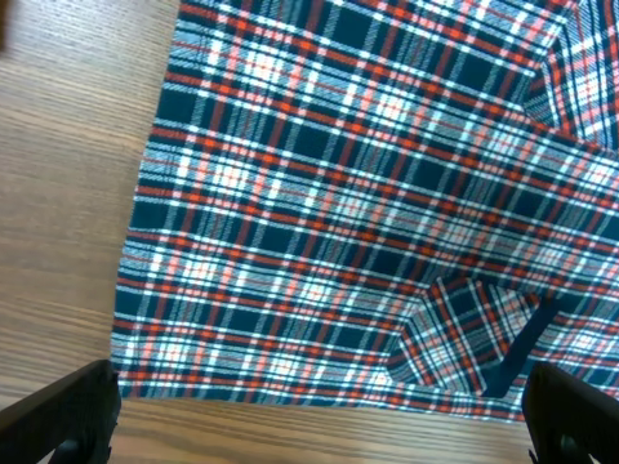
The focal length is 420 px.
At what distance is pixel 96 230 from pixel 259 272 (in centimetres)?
11.5

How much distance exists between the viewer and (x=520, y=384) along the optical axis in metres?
0.38

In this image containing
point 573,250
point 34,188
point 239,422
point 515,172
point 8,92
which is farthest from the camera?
point 239,422

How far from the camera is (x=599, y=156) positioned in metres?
0.30

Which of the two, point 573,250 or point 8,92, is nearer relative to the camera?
point 8,92

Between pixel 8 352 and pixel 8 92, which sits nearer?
pixel 8 92

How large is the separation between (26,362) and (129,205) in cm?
15.7

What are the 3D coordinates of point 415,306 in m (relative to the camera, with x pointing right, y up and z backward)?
(0.087, -0.061, -0.340)

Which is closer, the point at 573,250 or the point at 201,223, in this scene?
the point at 201,223

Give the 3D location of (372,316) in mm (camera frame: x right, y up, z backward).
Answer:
(51, -69, -340)

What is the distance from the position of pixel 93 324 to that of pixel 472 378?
12.68 inches

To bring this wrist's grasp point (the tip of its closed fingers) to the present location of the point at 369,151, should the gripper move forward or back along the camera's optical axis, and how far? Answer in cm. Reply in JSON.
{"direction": "forward", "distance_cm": 18.8}

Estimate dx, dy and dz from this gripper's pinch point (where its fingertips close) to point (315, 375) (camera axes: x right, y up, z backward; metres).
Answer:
(0.003, -0.089, -0.263)

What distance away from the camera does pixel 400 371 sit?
36.6 cm

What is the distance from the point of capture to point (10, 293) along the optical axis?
0.30 m

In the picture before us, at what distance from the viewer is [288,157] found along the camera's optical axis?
0.28m

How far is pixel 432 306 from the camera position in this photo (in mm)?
341

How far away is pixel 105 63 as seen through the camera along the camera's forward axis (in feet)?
0.82

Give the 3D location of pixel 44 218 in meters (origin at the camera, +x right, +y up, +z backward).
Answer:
(-0.175, 0.009, -0.281)

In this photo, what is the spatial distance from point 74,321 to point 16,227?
80 millimetres

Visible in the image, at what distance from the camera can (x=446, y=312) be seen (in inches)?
13.58

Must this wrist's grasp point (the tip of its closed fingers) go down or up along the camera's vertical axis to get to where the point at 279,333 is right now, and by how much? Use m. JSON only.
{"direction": "down", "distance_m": 0.047}

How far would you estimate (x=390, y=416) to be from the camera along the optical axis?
39.2cm

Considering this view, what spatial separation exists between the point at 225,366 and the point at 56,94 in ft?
0.75

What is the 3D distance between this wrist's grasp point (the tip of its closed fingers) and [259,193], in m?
0.20

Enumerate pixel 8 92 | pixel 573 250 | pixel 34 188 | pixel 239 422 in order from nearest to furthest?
pixel 8 92 → pixel 34 188 → pixel 573 250 → pixel 239 422

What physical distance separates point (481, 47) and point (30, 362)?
396mm
